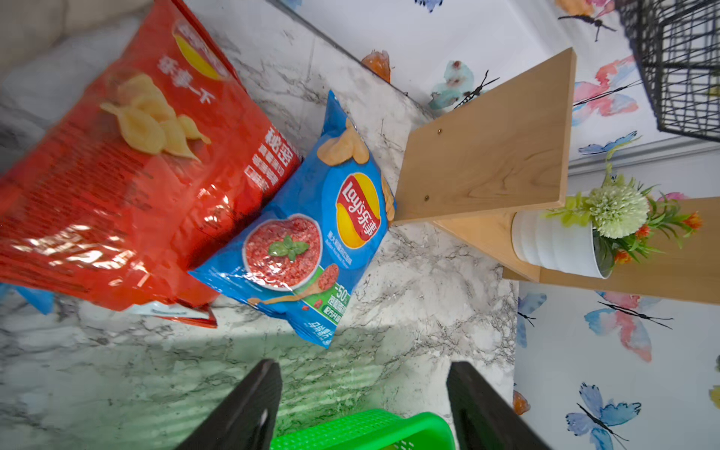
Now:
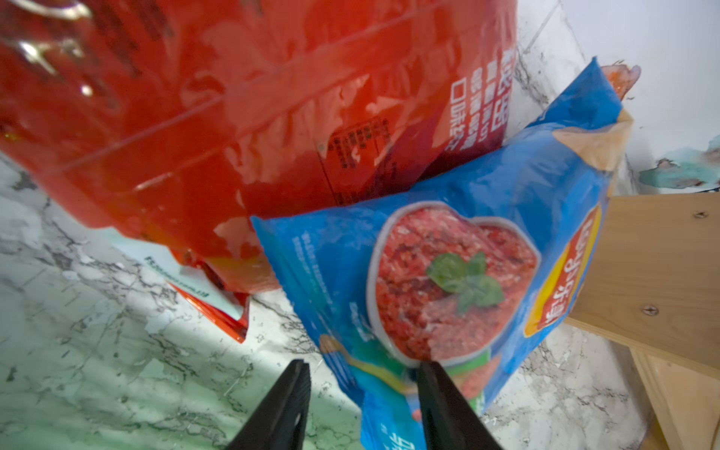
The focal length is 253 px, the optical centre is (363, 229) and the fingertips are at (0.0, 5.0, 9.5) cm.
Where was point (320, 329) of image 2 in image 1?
[245, 298]
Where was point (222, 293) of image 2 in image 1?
[193, 309]
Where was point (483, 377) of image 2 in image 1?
[328, 277]
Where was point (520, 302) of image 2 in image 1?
[321, 241]
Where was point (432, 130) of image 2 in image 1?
[248, 192]
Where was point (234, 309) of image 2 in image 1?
[203, 313]
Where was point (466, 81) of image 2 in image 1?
[250, 165]
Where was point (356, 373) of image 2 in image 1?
[272, 306]
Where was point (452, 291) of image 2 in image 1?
[283, 255]
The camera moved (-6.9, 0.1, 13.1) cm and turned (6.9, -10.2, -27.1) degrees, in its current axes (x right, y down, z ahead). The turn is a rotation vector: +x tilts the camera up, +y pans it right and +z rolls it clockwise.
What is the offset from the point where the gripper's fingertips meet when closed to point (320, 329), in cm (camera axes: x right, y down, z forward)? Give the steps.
In image 1: (245, 298)
Lens distortion: small, but non-square pixels can throw off triangulation
Depth ≈ 8.7 cm
Right of the camera ≈ -1.5 cm
Down from the camera ≈ 3.2 cm
Offset = (right, down, depth) − fingertips = (-1.5, 3.2, 8.7) − (0.0, 5.0, 9.5) = (-1.5, -1.8, -0.8) cm
Between the fingers? no
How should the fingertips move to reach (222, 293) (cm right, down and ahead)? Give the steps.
In image 1: (193, 309)
Lens distortion: small, but non-square pixels can throw off triangulation
Depth ≈ 10.2 cm
Right of the camera ≈ -5.7 cm
Down from the camera ≈ 2.4 cm
Offset = (right, down, depth) − fingertips = (-5.7, 2.4, 10.2) − (0.0, 5.0, 9.5) = (-5.7, -2.6, 0.7) cm
Between the fingers? no
